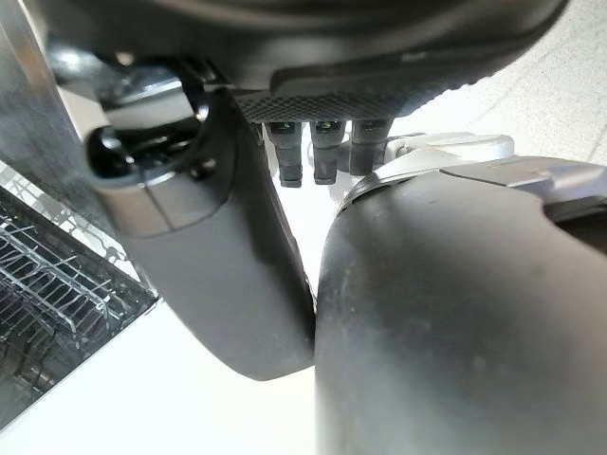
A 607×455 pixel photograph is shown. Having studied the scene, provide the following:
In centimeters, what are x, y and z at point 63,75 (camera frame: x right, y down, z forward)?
(-3.7, -2.5, 4.4)

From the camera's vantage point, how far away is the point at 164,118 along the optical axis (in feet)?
0.158

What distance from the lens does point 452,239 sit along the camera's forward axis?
68mm

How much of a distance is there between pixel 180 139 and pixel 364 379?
0.201 ft

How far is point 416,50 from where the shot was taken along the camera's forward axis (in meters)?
0.048

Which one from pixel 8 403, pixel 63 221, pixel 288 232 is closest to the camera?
pixel 288 232

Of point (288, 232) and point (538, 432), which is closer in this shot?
point (538, 432)

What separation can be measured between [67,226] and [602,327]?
60.7 centimetres

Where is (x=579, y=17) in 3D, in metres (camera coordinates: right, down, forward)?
(0.484, -0.384, 0.482)

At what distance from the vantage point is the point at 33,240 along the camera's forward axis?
465 mm

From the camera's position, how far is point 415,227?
7.6 cm

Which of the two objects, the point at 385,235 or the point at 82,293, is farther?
the point at 82,293

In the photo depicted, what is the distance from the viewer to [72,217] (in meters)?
0.462

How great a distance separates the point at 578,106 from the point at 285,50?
0.743 meters

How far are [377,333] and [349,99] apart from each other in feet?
0.170

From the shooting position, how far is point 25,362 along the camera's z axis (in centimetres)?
39.6

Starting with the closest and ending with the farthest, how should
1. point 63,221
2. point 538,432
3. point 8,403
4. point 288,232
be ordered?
point 538,432 → point 288,232 → point 8,403 → point 63,221

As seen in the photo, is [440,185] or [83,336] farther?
[83,336]

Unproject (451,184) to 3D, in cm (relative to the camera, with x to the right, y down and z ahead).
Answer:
(4.7, -1.6, 9.0)

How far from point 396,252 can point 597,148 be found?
0.777 m

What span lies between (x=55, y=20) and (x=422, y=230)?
0.080 metres

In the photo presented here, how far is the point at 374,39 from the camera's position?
0.045m

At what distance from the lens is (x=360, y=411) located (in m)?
0.061
